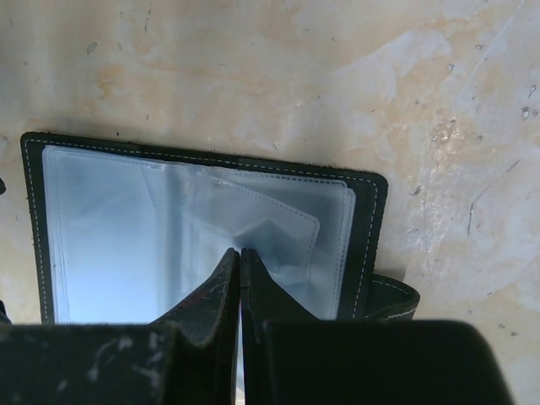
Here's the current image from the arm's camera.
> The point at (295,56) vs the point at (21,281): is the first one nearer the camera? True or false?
True.
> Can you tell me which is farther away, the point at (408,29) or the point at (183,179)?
The point at (183,179).
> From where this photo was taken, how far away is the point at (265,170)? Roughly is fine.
15 cm.
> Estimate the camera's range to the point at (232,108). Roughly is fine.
14 cm.
